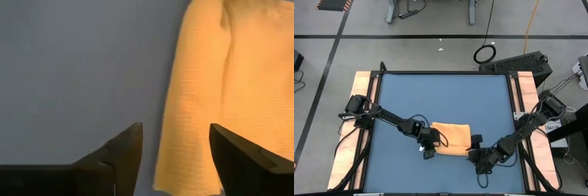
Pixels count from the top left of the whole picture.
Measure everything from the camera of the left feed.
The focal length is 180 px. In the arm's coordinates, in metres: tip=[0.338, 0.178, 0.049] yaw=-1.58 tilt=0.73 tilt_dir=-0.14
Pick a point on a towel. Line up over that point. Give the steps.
Towel: at (247, 82)
Where the gripper would land: (169, 137)
Offset right in the picture ≈ 0.092 m
Offset up in the picture ≈ 0.067 m
Picture right, in the arm's axes = (cos(yaw), sin(yaw)) = (cos(-1.58), sin(-1.58)) = (-0.009, -1.000)
Picture up, in the arm's axes = (-sin(yaw), cos(yaw)) = (1.000, -0.009)
Move = offset right × picture right + offset up × picture up = 0.092 × (-0.009, -1.000) + 0.067 × (1.000, -0.009) = (0.066, -0.093) m
Goal = tip + move = (0.338, 0.178) + (0.066, -0.093) = (0.404, 0.085) m
Length of the move = √(0.066² + (-0.093)²) = 0.114 m
Lined up before the move (within 0.02 m)? 0.114 ≥ 0.02, so no
